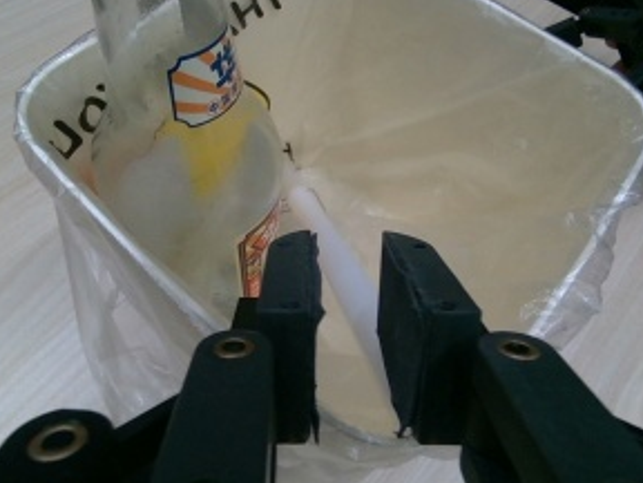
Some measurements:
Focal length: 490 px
Operator: Give me the range from the camera to pixel (202, 262). [centimeters] Just the number.
Robot: 15.6
Operator: How far is pixel (467, 153) from where the picture was taken? [centimeters] Just the number.
Robot: 22.7
Operator: What distance is pixel (271, 352) from the camera at? [centimeters] Just the number.
Robot: 7.0
Operator: What is the distance between the camera and pixel (391, 191)? [centimeters] Just the number.
Robot: 27.2
Operator: Report the depth value at pixel (376, 112). [centimeters] Just the number.
Robot: 25.0
Operator: Which is nearer to us in this shot, pixel (161, 153) or pixel (641, 249)?
Robot: pixel (161, 153)
Operator: Now find how far pixel (271, 352) is from pixel (161, 153). [centimeters] Just the number.
Robot: 8.3
Operator: What's the length of the vector from pixel (641, 249) to pixel (467, 153)? [centimeters] Just the number.
Robot: 16.9
